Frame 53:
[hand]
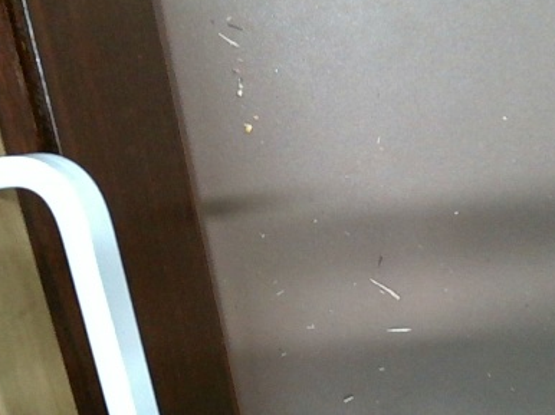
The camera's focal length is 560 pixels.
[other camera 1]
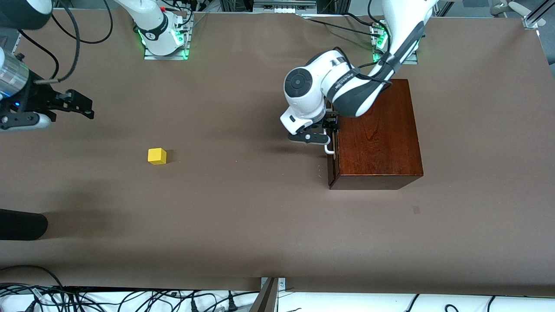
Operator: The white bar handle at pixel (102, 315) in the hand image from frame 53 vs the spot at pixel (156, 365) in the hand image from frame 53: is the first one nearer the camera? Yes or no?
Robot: yes
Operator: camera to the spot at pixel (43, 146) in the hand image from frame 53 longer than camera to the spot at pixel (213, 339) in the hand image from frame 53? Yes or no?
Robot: no
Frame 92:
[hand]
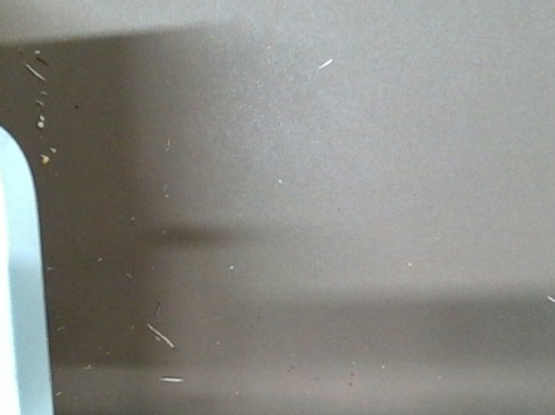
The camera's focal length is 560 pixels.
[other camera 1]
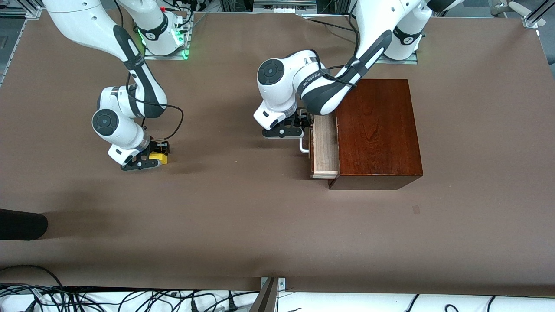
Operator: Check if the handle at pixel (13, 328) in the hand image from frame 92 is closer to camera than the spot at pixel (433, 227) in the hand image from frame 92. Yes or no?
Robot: yes
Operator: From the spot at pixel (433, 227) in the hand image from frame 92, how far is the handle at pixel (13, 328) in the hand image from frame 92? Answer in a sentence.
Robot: A straight line from the spot at pixel (433, 227) in the hand image from frame 92 to the handle at pixel (13, 328) in the hand image from frame 92 would be 19.1cm long.
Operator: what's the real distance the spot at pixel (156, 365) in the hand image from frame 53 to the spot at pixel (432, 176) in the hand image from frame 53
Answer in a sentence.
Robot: The 3D distance between the spot at pixel (156, 365) in the hand image from frame 53 and the spot at pixel (432, 176) in the hand image from frame 53 comes to 15.0cm.
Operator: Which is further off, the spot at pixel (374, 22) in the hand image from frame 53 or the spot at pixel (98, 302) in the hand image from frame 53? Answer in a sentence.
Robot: For the spot at pixel (374, 22) in the hand image from frame 53 versus the spot at pixel (98, 302) in the hand image from frame 53, the deeper object is the spot at pixel (374, 22) in the hand image from frame 53.
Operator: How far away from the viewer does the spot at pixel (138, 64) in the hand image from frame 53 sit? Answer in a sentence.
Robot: The camera sees the spot at pixel (138, 64) in the hand image from frame 53 at a depth of 24.5cm.
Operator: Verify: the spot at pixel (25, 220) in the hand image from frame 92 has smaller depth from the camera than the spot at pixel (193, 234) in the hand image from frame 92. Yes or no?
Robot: yes
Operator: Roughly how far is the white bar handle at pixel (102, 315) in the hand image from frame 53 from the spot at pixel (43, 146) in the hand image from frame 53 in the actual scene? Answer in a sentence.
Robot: The vector from the white bar handle at pixel (102, 315) in the hand image from frame 53 to the spot at pixel (43, 146) in the hand image from frame 53 has a length of 6.6cm.
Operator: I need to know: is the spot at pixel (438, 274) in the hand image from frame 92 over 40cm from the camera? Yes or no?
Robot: no
